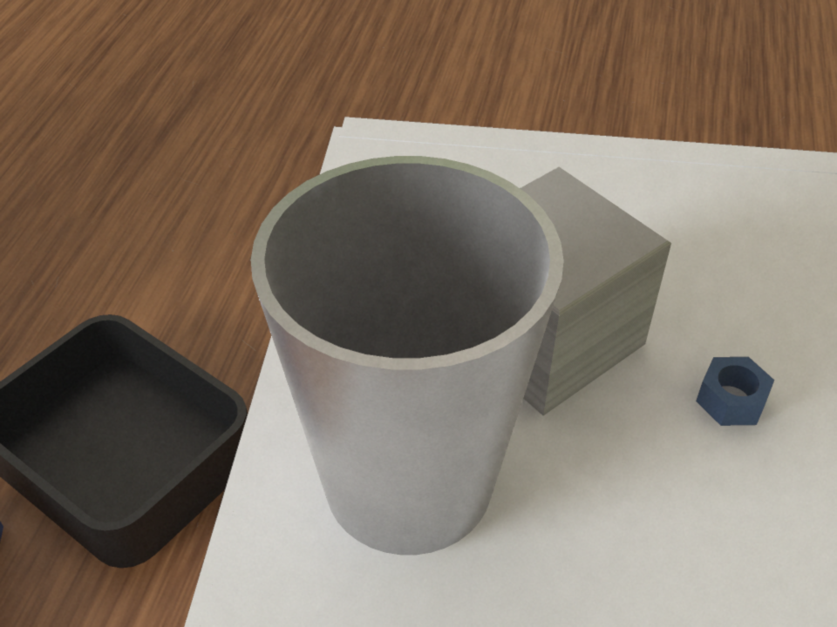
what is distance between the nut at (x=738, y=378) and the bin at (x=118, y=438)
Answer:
Measured in 3D, the distance from the nut at (x=738, y=378) to the bin at (x=118, y=438) is 59.0 cm.
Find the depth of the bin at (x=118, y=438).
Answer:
Measured from the camera, the bin at (x=118, y=438) is 78.2 cm away.
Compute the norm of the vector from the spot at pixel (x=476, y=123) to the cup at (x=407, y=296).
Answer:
The real-world distance between the spot at pixel (x=476, y=123) and the cup at (x=407, y=296) is approximately 84.4 cm.
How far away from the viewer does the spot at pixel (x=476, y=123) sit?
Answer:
The z-distance from the camera to the spot at pixel (x=476, y=123) is 108.3 cm.
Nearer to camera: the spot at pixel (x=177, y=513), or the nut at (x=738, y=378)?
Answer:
Out of the spot at pixel (x=177, y=513) and the nut at (x=738, y=378), closest to the camera is the nut at (x=738, y=378).
